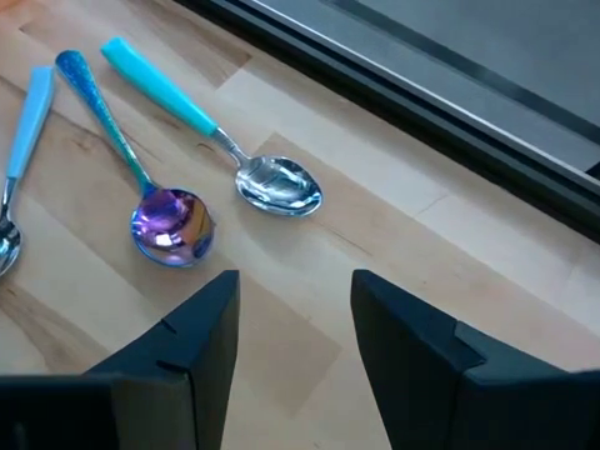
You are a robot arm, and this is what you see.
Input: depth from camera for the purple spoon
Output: approximately 21.3 centimeters
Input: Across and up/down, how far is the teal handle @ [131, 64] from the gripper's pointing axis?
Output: left: 10.4 centimeters and up: 6.0 centimeters
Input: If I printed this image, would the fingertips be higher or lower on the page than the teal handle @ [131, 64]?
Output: lower
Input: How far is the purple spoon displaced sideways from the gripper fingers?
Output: left: 6.1 centimeters
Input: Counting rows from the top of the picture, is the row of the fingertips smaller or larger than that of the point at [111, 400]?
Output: smaller
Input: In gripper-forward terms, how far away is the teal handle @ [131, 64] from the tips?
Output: approximately 20.5 centimeters
